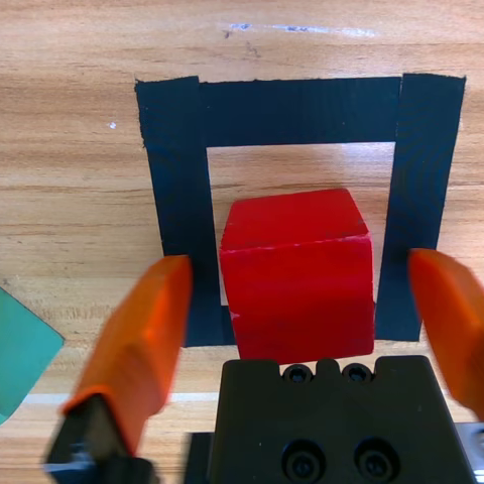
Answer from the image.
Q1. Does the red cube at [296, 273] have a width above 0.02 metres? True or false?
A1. true

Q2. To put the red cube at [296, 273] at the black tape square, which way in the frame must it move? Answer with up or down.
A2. up

